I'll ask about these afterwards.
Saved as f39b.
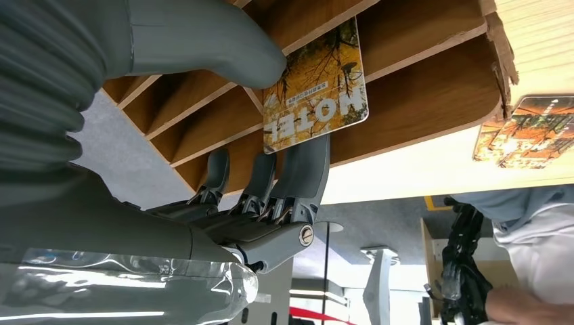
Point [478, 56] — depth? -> About 4.6 inches.
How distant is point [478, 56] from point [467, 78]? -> About 0.4 inches.
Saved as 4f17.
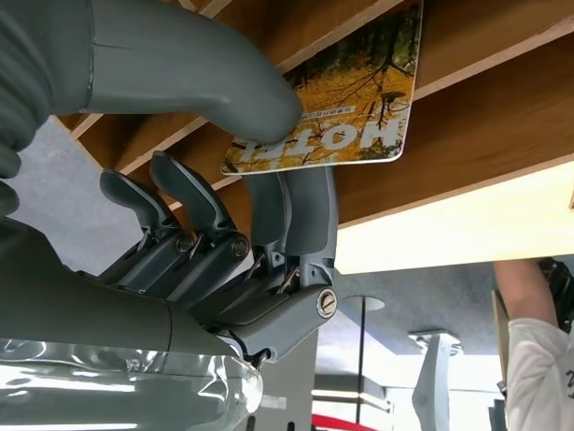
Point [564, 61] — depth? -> About 4.6 inches.
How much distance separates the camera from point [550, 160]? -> About 4.2 inches.
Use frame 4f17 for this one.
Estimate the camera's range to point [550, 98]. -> About 4.5 inches.
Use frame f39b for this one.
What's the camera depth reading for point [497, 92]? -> About 4.2 inches.
